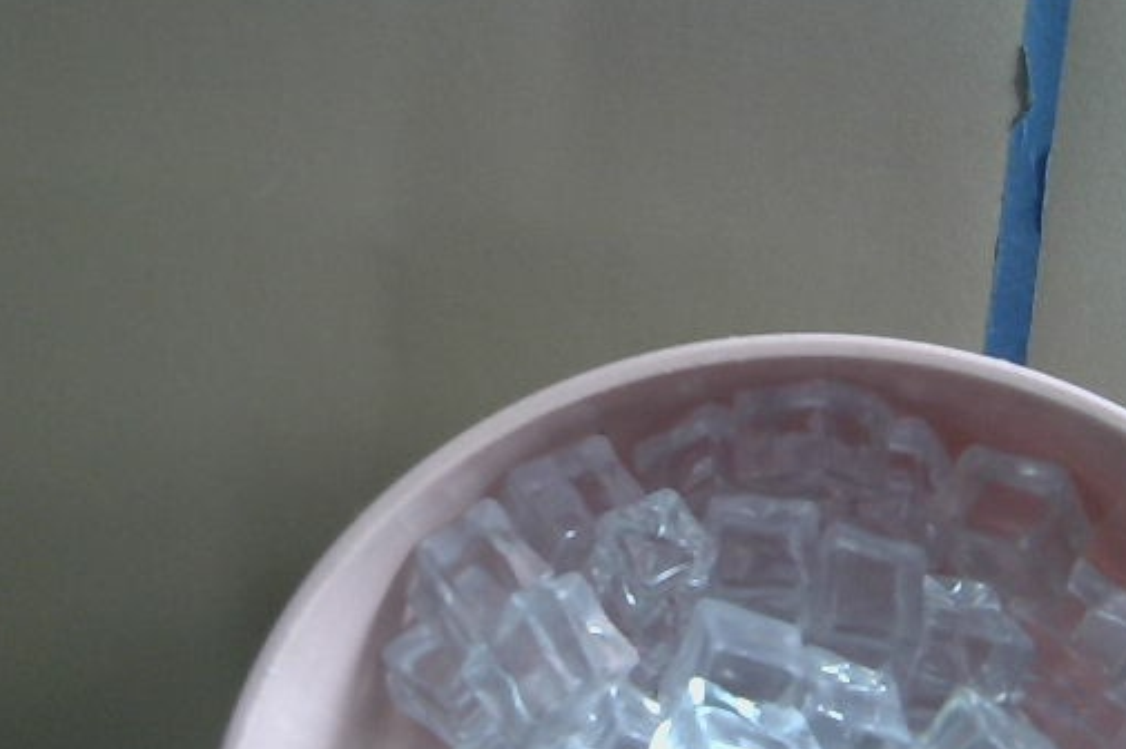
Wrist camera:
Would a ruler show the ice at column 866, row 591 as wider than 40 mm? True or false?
false
